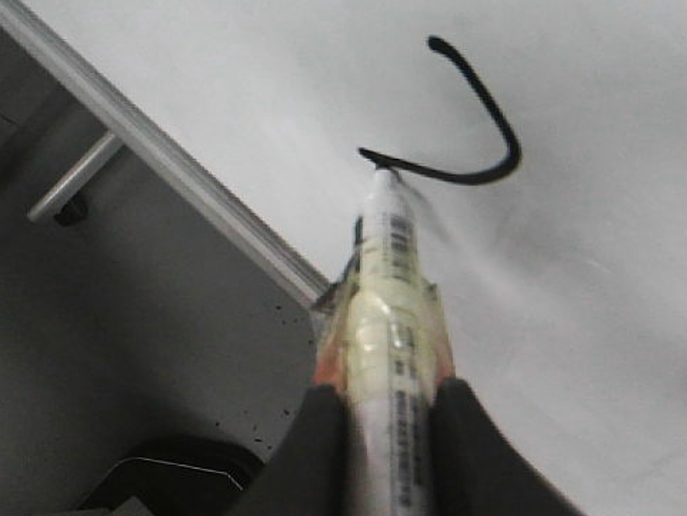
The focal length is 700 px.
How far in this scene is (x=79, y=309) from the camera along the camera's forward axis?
3.947ft

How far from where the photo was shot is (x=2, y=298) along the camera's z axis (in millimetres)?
1233

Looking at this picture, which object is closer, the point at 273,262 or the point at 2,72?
the point at 273,262

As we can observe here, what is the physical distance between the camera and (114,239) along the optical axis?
121.7cm

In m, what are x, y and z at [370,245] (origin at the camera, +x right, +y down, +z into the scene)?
(0.006, -0.003, 0.142)

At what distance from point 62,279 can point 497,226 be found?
1176mm

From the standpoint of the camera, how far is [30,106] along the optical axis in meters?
1.157

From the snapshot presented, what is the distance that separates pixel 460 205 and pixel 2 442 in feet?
3.940

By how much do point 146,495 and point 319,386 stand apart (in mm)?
950

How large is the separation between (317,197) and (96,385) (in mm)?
1061

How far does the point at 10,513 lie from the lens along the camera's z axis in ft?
3.761

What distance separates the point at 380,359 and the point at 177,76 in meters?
0.142

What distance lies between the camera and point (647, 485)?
6.85 inches

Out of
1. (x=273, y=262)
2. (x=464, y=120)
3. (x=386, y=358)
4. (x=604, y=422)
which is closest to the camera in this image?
(x=386, y=358)

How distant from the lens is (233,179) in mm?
236

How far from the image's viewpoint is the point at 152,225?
3.961ft

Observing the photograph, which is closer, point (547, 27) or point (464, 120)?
point (547, 27)

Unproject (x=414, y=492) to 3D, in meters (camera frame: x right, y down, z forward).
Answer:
(0.009, 0.031, 0.093)

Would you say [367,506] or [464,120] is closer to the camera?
[367,506]

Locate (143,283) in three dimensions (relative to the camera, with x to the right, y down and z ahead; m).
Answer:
(-0.330, 0.042, 1.190)

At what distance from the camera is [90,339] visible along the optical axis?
1.188 m

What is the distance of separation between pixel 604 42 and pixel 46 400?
1213 millimetres

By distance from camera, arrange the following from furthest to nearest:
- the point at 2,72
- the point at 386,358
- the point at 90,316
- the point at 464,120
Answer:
the point at 90,316, the point at 2,72, the point at 464,120, the point at 386,358
